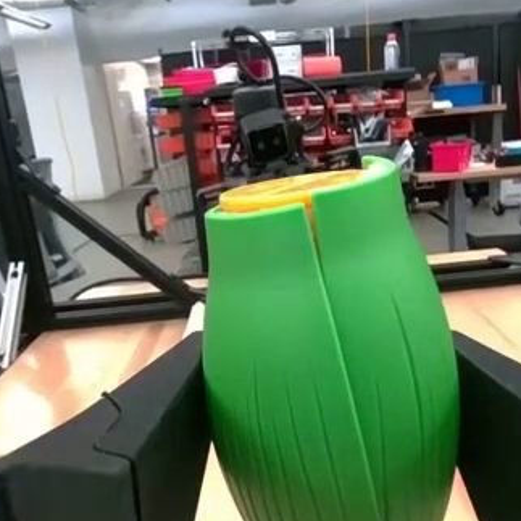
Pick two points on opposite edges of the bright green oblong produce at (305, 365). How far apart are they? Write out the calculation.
True size ≈ 3.9 cm
Edge pixels: (207, 379), (451, 346)
Apparent size = sqrt((451 - 207)^2 + (379 - 346)^2) = 246 px
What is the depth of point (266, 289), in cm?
7.5
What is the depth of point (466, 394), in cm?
8.8
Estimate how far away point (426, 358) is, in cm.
7.7
